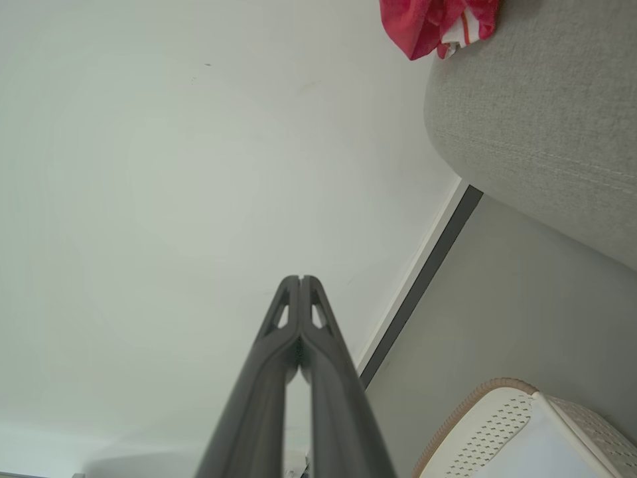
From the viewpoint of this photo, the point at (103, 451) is 89.9 cm away.
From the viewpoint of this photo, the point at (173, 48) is 52.3 cm away.
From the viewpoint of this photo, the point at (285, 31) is 54.0 cm away.
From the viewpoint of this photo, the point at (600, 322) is 43.8 cm away.
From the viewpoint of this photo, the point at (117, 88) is 53.0 cm away.
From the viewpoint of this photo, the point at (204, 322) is 75.4 cm away.
